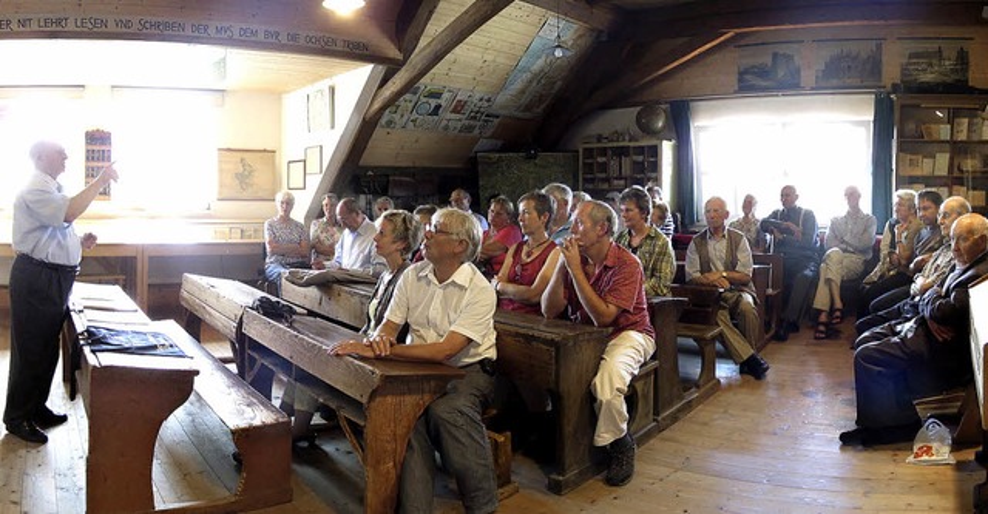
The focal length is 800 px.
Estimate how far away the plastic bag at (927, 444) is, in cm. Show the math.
Opposite edges: (906, 460), (954, 460)
True size ~ 22.3 cm
Size in the image = 954 - 906 = 48 px
Depth = focal length * true size / size in the image = 800 * 22.3 / 48 = 371.7 cm
